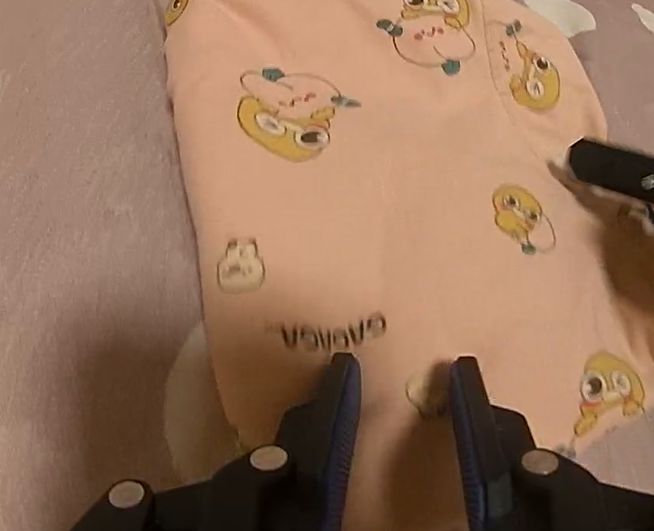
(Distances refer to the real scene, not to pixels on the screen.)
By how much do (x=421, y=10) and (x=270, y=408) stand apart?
168 millimetres

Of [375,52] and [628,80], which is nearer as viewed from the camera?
[375,52]

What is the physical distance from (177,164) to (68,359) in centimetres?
7.4

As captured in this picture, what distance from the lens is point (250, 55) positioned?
0.517ft

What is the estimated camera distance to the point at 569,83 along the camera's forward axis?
0.630 ft

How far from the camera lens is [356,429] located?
104mm

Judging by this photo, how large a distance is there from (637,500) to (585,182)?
0.128 m

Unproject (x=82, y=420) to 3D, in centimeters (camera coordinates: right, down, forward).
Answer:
(-6.9, 4.2, 11.4)

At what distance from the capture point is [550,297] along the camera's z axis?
13.6 centimetres

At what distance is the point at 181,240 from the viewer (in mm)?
144

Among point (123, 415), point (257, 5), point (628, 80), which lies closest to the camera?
point (123, 415)

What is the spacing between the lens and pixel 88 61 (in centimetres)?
16.6

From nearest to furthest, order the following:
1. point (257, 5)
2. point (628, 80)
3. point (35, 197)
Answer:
point (35, 197) → point (257, 5) → point (628, 80)

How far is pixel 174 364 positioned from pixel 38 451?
4.9 cm

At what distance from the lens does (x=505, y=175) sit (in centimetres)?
15.6

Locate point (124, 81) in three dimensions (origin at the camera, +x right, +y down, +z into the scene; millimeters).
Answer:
(-83, -70, 165)

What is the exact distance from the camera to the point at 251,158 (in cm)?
13.2

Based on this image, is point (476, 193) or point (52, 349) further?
point (476, 193)

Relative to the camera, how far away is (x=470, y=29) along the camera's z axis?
185 millimetres

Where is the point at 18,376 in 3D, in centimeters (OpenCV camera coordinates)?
(-9.0, 3.2, 11.3)

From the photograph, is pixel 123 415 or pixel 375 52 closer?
pixel 123 415

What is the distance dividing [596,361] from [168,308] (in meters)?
0.131

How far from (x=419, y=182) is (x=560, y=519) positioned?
10.8 centimetres
